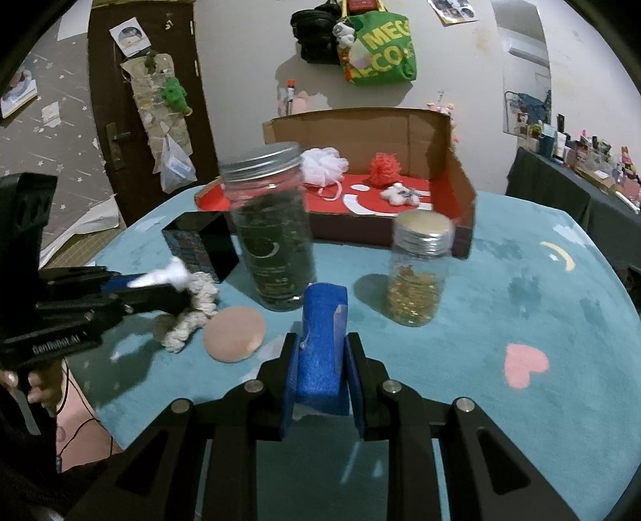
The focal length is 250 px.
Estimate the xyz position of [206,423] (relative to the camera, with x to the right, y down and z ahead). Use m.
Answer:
(-0.036, 0.046, 0.061)

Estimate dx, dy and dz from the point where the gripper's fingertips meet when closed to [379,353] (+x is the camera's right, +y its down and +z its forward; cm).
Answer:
(4.0, 1.6, 3.5)

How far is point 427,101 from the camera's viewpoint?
865 mm

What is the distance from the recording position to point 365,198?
0.361 meters

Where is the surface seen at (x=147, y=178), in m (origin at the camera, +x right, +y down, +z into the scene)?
(-0.937, -0.538, 1.003)

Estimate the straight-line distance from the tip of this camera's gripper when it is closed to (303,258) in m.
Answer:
0.078

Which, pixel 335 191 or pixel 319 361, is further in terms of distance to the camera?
pixel 335 191

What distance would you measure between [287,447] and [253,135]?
5.194ft

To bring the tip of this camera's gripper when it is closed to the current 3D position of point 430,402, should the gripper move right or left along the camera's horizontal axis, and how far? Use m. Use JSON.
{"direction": "right", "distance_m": 0.036}

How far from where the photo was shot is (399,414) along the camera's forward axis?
6.3 centimetres

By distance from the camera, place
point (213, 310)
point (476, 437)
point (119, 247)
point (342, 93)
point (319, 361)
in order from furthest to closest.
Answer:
point (342, 93)
point (119, 247)
point (213, 310)
point (319, 361)
point (476, 437)

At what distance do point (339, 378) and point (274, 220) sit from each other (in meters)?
0.104

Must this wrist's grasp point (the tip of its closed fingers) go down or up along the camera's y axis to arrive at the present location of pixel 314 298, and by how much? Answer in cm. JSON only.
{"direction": "up", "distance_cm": 2.5}

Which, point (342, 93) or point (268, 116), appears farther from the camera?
point (268, 116)

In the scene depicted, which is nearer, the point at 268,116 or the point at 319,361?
the point at 319,361

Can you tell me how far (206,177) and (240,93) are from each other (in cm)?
60.5

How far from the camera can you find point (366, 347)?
0.556 ft

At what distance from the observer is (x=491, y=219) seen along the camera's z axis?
0.295 metres

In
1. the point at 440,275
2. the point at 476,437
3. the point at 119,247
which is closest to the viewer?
the point at 476,437

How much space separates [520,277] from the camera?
19.7 centimetres

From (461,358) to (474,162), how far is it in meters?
1.235

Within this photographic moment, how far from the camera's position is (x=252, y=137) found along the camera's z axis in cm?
130.5

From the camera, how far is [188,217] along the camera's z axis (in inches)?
9.22

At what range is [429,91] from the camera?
82.5 cm

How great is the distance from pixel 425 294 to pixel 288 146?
0.443 ft

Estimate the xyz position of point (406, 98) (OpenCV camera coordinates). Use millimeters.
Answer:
(408, -861, 897)

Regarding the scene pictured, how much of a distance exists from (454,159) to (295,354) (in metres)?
0.334
